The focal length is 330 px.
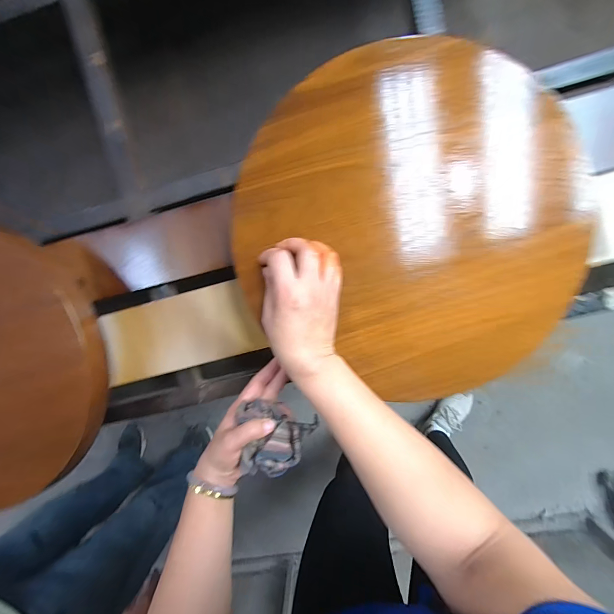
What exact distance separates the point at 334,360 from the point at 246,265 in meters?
0.155

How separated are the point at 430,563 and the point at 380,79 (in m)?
0.484

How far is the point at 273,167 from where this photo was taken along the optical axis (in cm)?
38.1

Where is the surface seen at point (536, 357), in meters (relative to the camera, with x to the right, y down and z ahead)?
(0.802, 0.179, 1.176)

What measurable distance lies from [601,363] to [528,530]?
0.647 m

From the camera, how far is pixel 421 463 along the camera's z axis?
310 millimetres

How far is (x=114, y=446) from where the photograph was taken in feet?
3.906

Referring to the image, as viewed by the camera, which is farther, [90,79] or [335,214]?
[90,79]

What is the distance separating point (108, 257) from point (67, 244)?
0.176ft

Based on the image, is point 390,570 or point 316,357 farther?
point 390,570

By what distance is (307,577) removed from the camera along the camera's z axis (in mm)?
550

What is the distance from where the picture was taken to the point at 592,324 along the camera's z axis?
1.123m

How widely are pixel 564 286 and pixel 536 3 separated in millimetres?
605

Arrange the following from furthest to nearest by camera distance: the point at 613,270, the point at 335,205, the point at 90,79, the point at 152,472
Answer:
the point at 152,472 → the point at 613,270 → the point at 90,79 → the point at 335,205

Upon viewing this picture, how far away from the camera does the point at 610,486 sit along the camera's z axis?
114.1 cm

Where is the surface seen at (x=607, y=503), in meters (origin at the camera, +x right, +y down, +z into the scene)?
(1.031, 0.677, 1.151)

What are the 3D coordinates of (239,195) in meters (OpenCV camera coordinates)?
(-0.079, -0.130, 0.382)

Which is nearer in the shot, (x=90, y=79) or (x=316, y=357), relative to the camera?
(x=316, y=357)

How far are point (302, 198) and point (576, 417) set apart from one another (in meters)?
1.366

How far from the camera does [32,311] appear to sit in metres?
0.421

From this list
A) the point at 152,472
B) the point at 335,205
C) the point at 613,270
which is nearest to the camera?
the point at 335,205

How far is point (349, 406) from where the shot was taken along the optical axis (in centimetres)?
33.8

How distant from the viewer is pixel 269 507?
1315 mm
